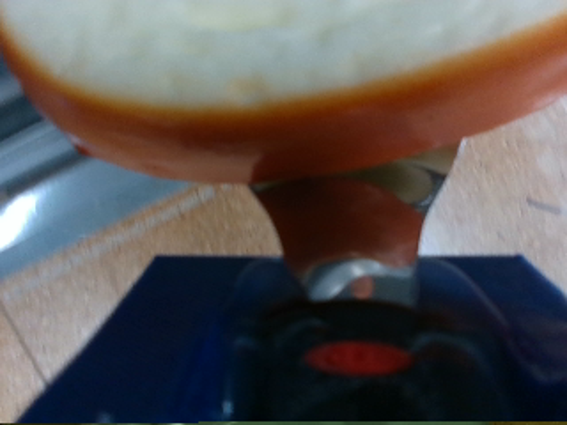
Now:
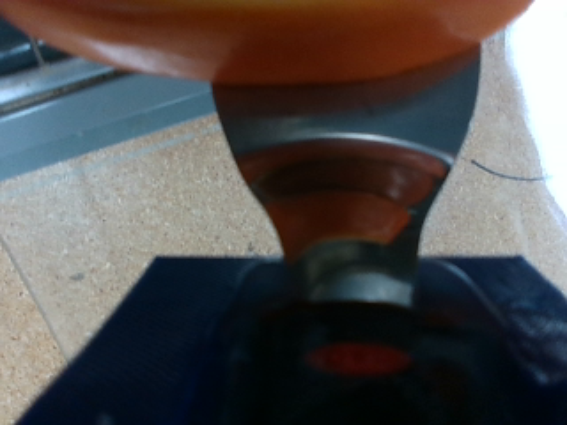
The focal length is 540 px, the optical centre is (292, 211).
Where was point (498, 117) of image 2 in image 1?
[542, 151]
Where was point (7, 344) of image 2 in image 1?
out of view
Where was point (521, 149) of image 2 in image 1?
out of view
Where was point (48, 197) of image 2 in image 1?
[80, 309]
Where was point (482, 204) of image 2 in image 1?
[553, 247]
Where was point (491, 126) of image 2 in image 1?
[537, 161]
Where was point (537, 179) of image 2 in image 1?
out of view
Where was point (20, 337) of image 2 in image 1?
out of view
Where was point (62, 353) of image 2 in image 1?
out of view
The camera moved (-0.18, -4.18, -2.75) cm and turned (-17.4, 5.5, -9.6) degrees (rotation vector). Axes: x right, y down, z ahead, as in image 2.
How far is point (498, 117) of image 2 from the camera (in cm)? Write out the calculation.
Match in image 1: (542, 151)
Lens distortion: small
Corrected for the turn = (542, 151) rotated by (17.4, -5.5, 9.6) degrees = (517, 22)
Shift in y = 22 − 117 = -95 px
Pixels from centre = 22 − 211 = -189 px
Depth = (focal length × move down − pixels from centre × move ahead) ÷ shift = (540 × (-4.18) − (-189) × (-2.75)) ÷ (-95) = (-2257.2 − 519.75) ÷ (-95) = -2776.95 ÷ (-95) = 29.2 cm
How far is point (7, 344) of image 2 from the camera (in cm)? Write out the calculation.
Match in image 1: out of view, so can't triangulate
Depth by eye ≈ 28.3 cm
